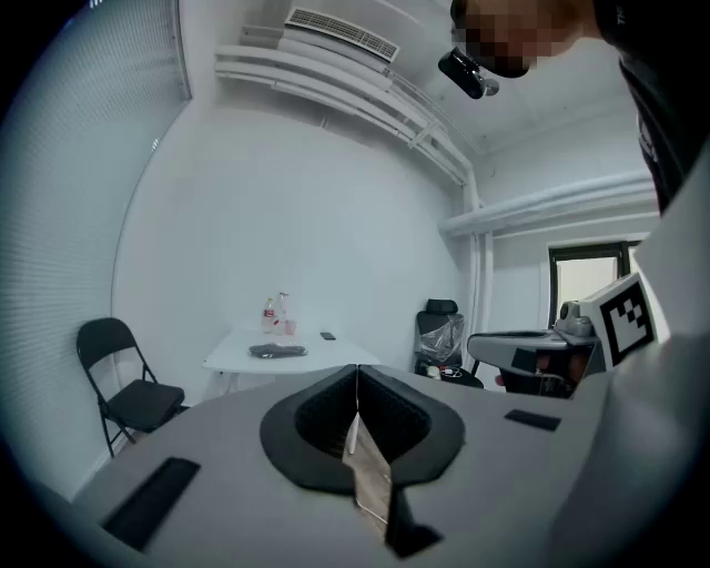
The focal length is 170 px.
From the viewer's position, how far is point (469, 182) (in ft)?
5.373

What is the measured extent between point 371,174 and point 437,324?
1.728 meters

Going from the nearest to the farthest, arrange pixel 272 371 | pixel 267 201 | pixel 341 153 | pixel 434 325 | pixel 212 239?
pixel 272 371, pixel 212 239, pixel 267 201, pixel 341 153, pixel 434 325

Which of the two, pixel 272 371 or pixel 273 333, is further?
pixel 273 333

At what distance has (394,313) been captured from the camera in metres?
1.621

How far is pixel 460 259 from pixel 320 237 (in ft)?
6.814

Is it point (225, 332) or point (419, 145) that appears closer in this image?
point (225, 332)

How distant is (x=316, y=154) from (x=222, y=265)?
122.5 centimetres

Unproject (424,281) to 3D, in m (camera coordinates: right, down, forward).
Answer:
(0.793, -0.034, 1.842)

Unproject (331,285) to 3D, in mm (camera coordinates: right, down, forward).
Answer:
(-194, 12, 1321)

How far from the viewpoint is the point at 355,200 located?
1441mm

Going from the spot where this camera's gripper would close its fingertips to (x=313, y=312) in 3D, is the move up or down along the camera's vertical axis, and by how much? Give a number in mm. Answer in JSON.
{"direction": "down", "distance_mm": 163}

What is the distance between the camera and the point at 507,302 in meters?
1.466

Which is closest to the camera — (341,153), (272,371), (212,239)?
(272,371)

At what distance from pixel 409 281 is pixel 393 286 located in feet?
0.794

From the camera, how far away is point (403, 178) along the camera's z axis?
68.77 inches

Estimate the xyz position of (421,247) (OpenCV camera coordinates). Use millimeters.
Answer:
(753, -418, 1825)

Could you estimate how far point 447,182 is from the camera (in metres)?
2.215

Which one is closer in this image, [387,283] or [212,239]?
[212,239]

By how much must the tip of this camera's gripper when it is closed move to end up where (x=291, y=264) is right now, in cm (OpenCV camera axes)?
(-48.0, -19.8, 106.8)

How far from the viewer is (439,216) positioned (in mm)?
2041

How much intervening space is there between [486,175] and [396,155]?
122.5cm

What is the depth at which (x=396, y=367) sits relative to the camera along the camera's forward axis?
1645 mm

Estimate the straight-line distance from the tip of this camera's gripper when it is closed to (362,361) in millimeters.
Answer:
788

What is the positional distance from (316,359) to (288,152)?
1.596 metres

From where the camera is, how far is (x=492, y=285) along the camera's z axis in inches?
65.29

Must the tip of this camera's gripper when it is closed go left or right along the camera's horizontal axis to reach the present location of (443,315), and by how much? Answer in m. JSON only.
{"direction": "right", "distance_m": 0.964}
